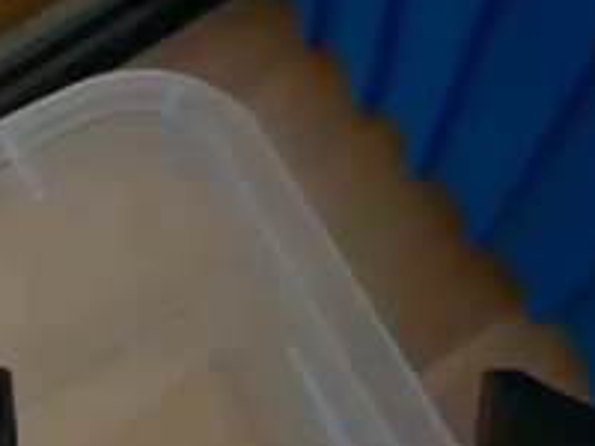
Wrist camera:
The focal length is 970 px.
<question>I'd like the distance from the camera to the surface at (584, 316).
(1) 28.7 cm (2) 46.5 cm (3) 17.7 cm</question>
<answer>(1)</answer>
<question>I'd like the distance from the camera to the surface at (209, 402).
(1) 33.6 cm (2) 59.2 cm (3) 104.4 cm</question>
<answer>(1)</answer>
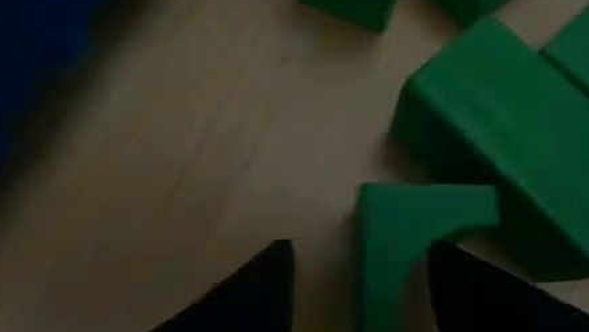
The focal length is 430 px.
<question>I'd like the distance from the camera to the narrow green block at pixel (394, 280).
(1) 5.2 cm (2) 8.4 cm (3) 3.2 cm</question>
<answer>(2)</answer>
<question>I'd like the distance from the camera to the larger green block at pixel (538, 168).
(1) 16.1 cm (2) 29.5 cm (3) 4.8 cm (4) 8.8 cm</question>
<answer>(4)</answer>
